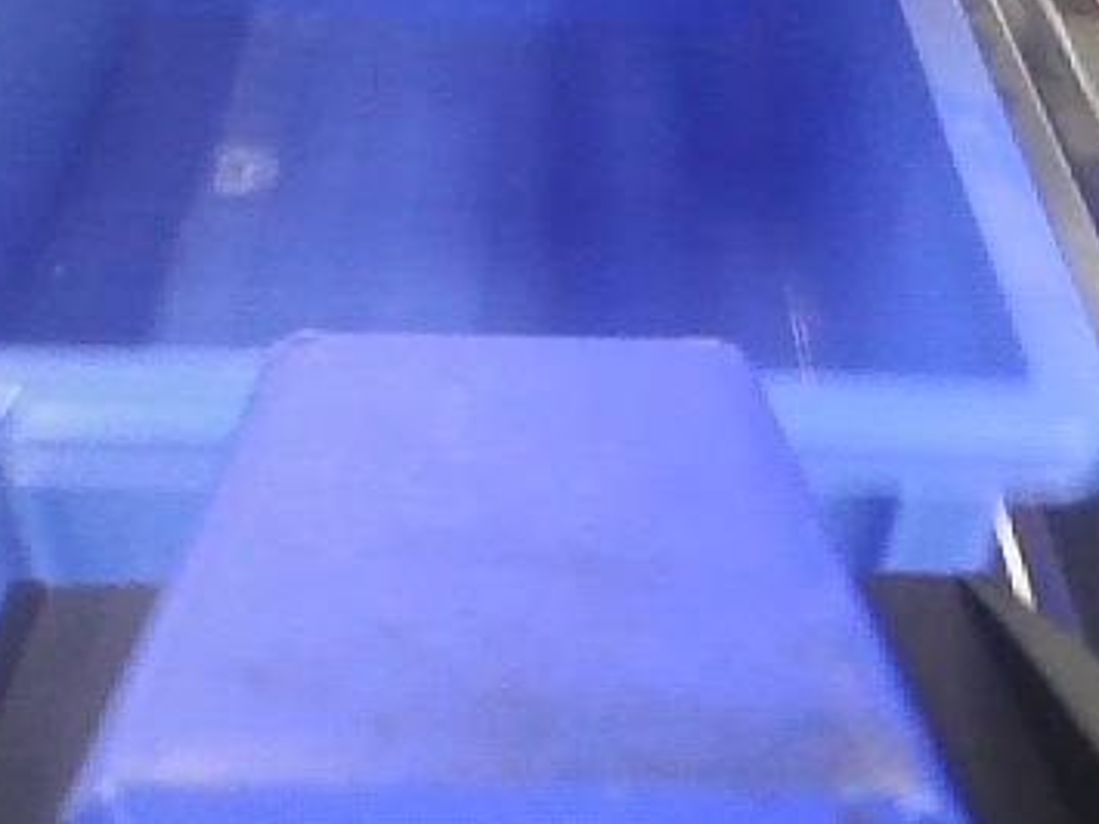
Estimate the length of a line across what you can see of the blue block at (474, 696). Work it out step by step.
Real size ~ 3.8 cm
Opposite edges: (116, 696), (905, 696)
Size in pixels = 905 - 116 = 789 px
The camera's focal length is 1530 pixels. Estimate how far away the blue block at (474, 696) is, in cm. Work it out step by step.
Depth = focal length * real size / size in pixels = 1530 * 3.8 / 789 = 7.4 cm
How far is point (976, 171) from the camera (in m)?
0.41
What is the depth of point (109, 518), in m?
0.34
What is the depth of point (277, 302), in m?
0.60
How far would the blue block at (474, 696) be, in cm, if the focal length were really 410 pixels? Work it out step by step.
Depth = focal length * real size / size in pixels = 410 * 3.8 / 789 = 2.0 cm
